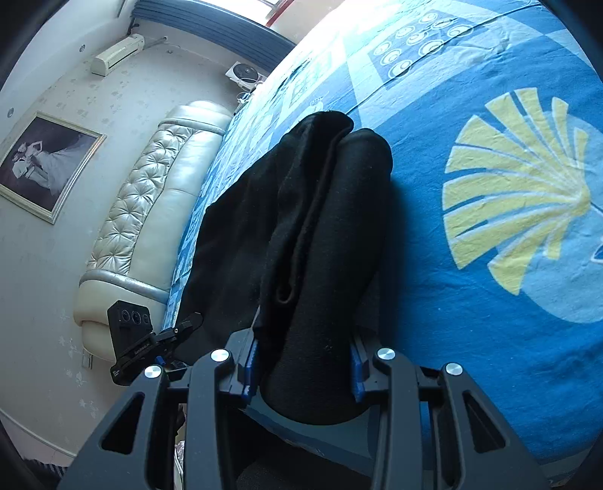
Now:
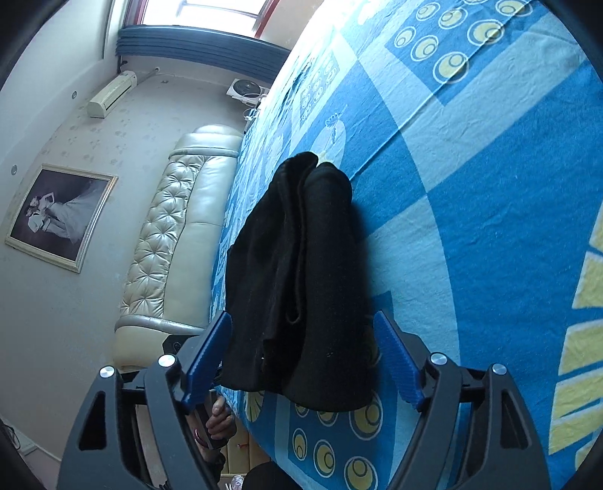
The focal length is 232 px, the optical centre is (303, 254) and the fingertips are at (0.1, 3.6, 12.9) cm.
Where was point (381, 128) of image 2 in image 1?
[346, 105]
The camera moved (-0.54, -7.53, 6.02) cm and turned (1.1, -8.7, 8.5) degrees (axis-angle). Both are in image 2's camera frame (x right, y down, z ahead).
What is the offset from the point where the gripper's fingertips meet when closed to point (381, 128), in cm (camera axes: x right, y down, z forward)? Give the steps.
Same point in image 1: (346, 105)
Lens distortion: too large to triangulate
Depth by eye ≈ 16.1 cm
Right of the camera ≈ 6.3 cm
Down from the camera ≈ -10.3 cm
From the fingertips = (right, down, depth) − fingertips = (6.3, -10.3, 16.1) − (0.1, 3.6, 12.9) = (6.2, -13.9, 3.2) cm
Between the fingers? no
